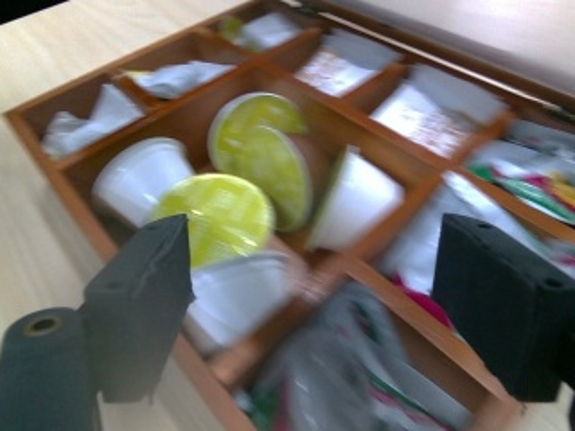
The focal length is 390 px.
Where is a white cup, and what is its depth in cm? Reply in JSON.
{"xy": [150, 166], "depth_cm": 18.6}
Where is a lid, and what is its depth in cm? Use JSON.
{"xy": [538, 56], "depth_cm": 17.8}
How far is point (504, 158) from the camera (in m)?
0.17
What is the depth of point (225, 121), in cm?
20.2
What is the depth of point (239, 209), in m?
0.17
